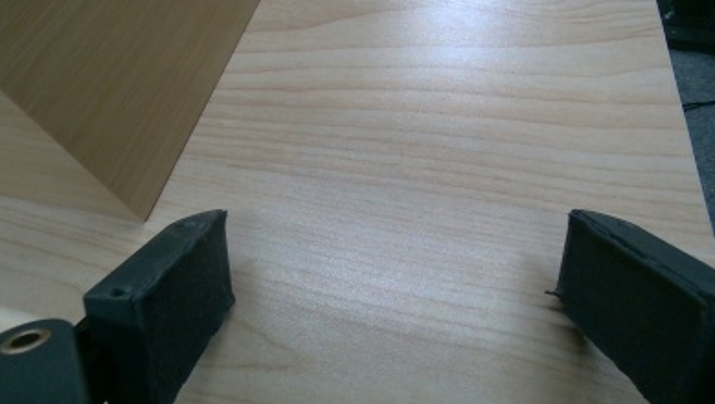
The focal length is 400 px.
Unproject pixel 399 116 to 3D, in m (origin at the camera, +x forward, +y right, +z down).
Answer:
(0.130, 0.014, -0.028)

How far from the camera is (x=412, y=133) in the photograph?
0.126m

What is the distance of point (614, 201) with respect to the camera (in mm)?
113

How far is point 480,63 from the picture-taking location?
5.52 inches

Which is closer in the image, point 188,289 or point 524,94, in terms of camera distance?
point 188,289

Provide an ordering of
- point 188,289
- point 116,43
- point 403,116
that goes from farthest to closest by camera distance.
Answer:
point 403,116 > point 116,43 > point 188,289

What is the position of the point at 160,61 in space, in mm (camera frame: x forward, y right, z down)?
(109, -53, -38)

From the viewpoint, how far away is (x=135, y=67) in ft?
0.330

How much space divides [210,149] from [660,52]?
16.0 cm

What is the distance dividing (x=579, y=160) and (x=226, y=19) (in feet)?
0.409

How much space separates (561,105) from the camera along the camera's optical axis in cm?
13.1

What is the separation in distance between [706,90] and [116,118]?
148.9 cm

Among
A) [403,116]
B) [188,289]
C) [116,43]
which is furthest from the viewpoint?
[403,116]

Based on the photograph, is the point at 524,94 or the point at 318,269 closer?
the point at 318,269

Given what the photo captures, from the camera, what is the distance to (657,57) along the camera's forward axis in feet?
0.461

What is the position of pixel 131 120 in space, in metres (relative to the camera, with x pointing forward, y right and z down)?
(0.102, -0.057, -0.021)

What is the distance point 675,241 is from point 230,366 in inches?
4.73

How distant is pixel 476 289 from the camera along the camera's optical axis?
0.334 ft

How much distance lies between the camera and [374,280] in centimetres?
10.4

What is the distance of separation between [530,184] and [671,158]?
4.6 cm

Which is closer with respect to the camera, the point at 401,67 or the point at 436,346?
the point at 436,346

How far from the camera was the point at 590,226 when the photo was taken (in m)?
0.077

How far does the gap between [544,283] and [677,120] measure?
0.251ft
